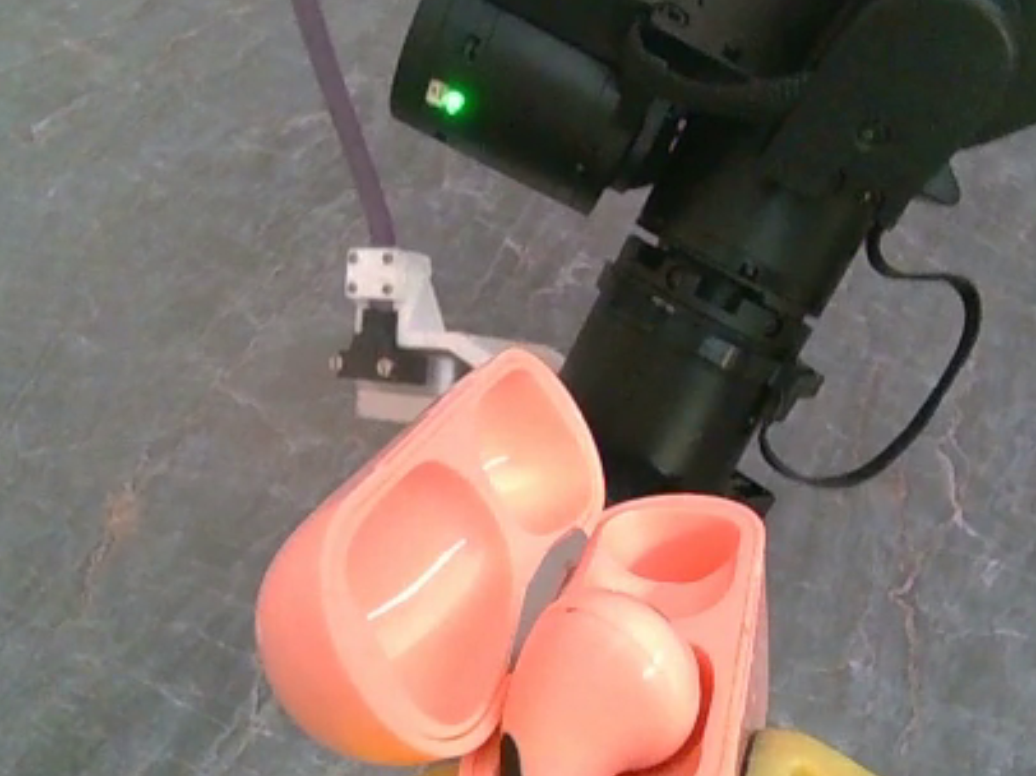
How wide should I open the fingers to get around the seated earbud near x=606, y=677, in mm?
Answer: 15 mm.
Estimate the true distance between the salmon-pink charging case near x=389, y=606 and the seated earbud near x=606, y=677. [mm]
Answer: 18 mm.
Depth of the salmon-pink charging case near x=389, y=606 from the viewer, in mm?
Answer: 78 mm.
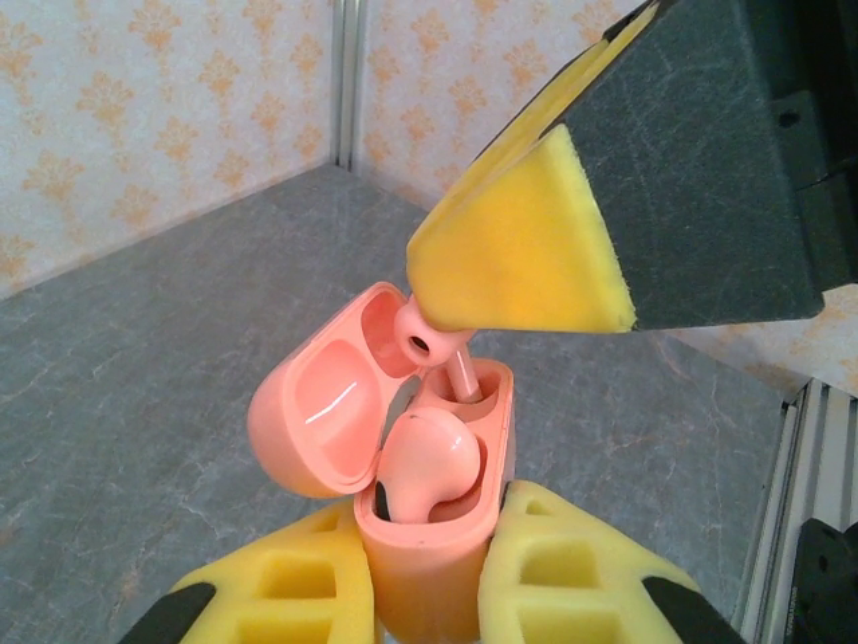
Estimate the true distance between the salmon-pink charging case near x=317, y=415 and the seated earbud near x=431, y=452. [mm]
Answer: 18 mm.
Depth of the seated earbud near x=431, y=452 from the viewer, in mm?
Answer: 73 mm.
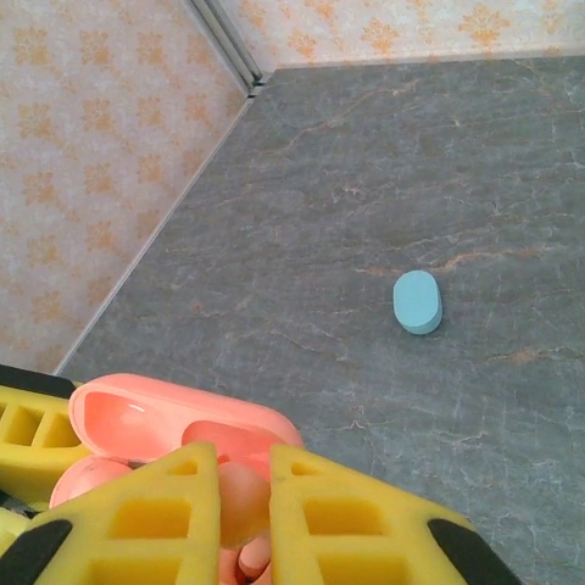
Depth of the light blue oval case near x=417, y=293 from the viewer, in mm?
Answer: 439 mm.
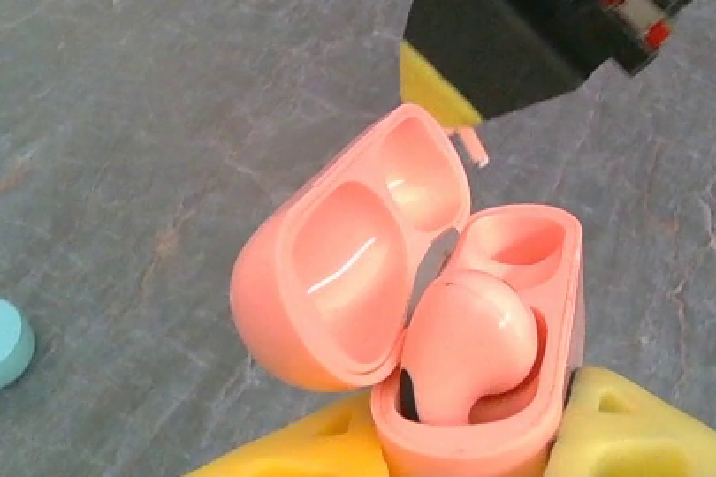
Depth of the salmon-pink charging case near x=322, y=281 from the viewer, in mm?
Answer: 79 mm.
